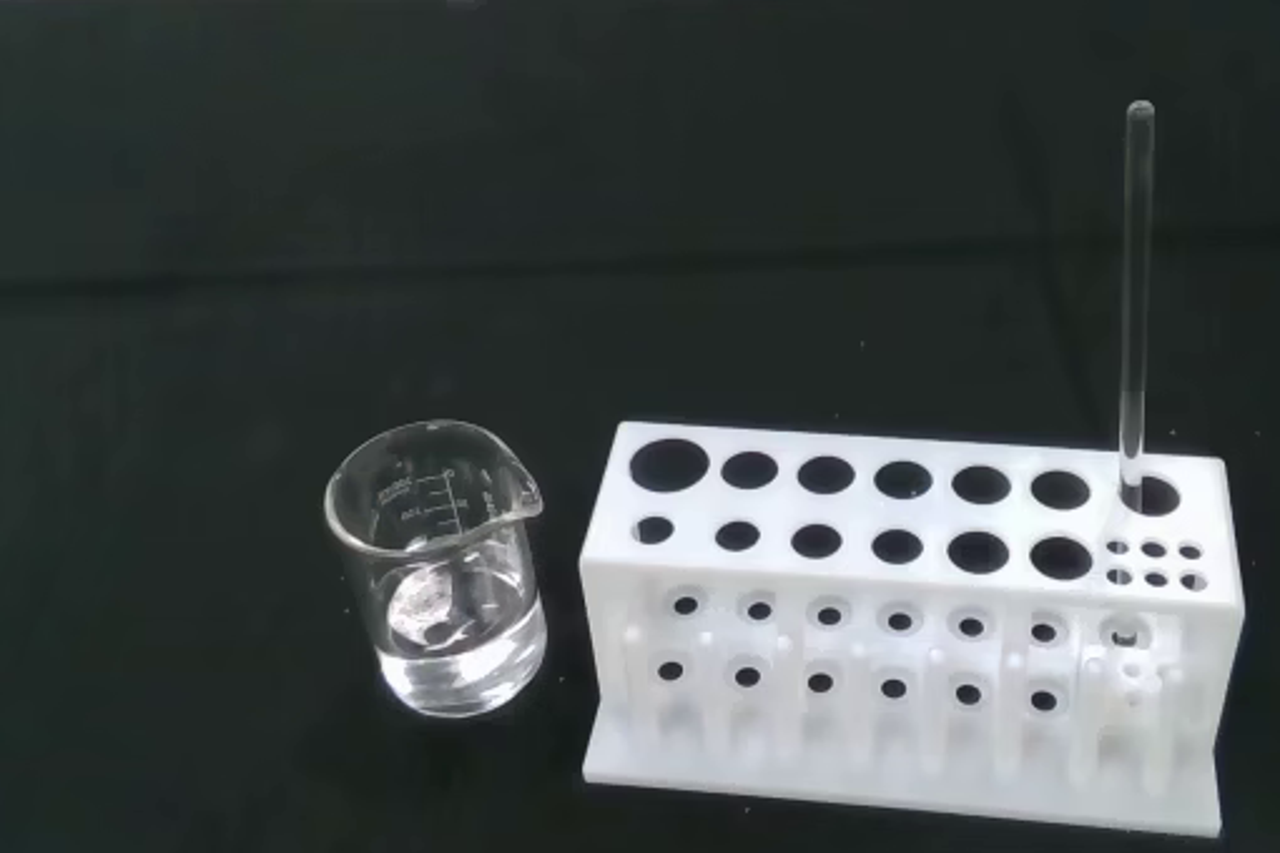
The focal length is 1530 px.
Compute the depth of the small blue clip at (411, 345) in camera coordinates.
Not in this picture.
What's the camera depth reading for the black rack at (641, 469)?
Not in this picture.
